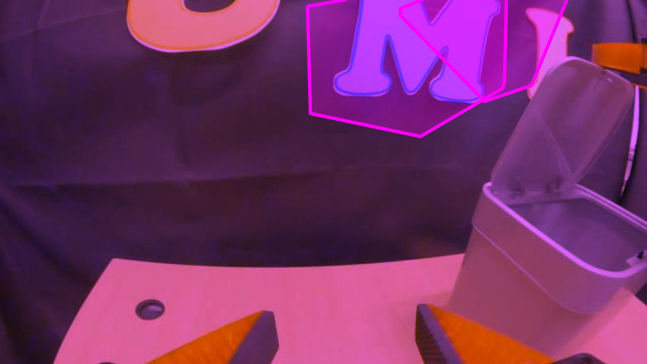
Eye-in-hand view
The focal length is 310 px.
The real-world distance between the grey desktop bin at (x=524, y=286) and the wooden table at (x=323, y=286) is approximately 15 in.
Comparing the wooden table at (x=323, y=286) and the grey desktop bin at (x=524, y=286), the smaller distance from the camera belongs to the grey desktop bin.
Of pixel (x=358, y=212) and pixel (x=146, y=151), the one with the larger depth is pixel (x=358, y=212).
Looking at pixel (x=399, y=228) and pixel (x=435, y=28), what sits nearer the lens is pixel (x=435, y=28).
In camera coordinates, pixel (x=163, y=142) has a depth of 21 in.
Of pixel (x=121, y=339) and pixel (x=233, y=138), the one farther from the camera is pixel (x=233, y=138).
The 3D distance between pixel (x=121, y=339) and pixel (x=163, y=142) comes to 16 in.
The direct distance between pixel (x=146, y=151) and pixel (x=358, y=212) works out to 18 in.
